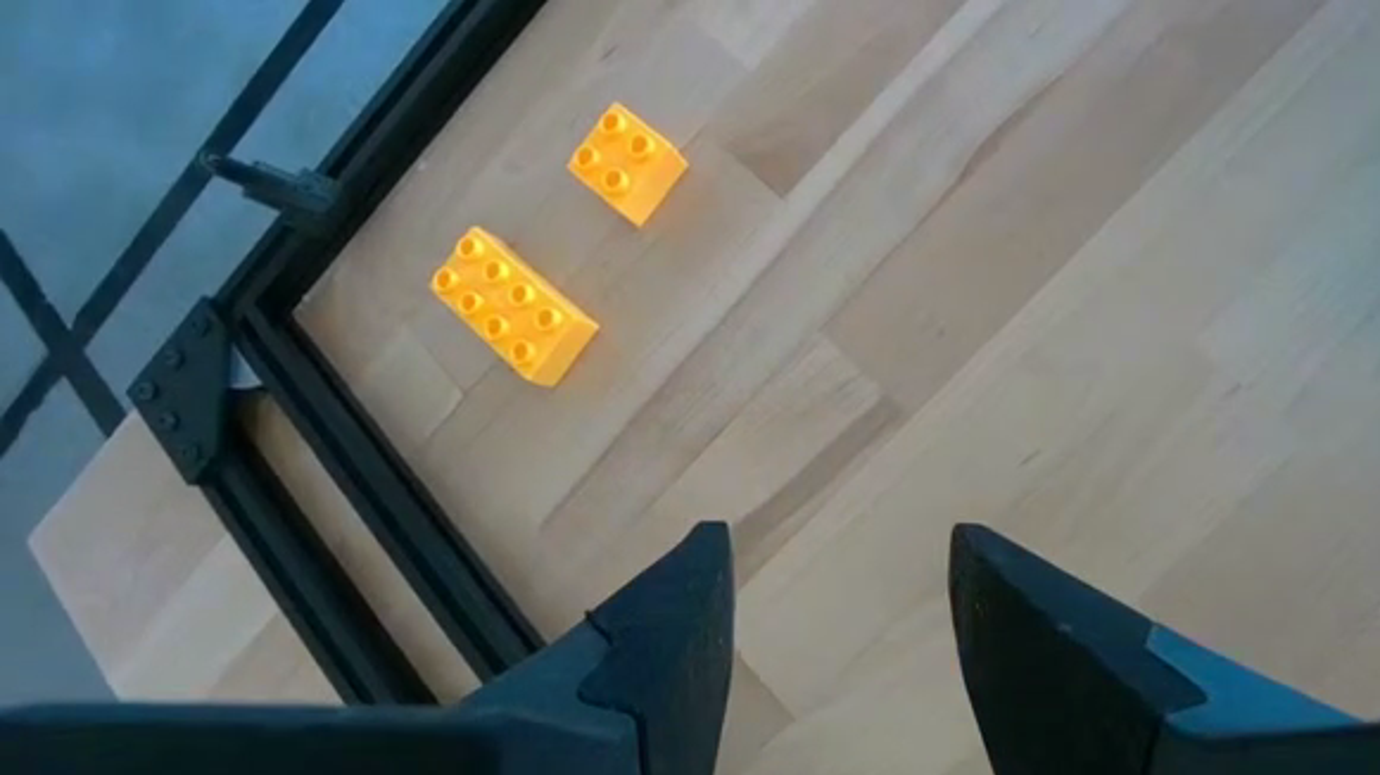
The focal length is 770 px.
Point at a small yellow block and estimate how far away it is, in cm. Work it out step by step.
Location: (492, 288)
Endpoints: (451, 257), (572, 360)
Apparent size = sqrt((572 - 451)^2 + (360 - 257)^2) = 159 px
Actual size ≈ 6.6 cm
Depth = focal length * actual size / apparent size = 770 * 6.6 / 159 = 32.0 cm
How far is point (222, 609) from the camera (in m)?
0.348
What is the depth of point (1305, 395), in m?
0.243
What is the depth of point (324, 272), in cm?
35.4
